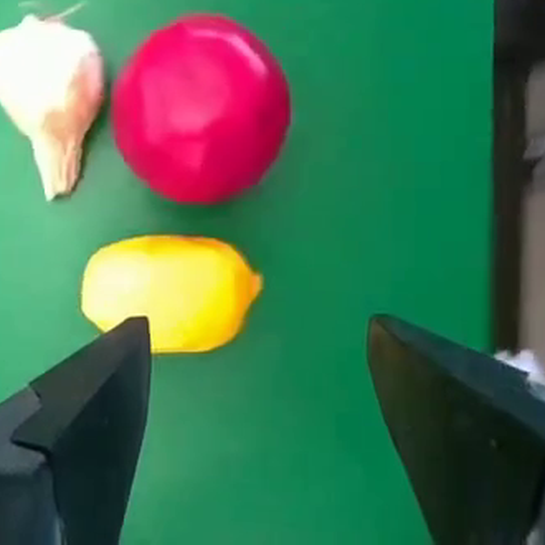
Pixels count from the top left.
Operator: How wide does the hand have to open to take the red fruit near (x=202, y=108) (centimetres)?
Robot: 6.3 cm
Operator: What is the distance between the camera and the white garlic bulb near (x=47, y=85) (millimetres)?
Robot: 198 mm
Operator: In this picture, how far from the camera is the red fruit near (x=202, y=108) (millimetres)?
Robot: 179 mm
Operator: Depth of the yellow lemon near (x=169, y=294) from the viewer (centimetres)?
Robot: 20.2 cm
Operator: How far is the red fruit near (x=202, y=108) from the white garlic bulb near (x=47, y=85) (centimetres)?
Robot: 6.2 cm
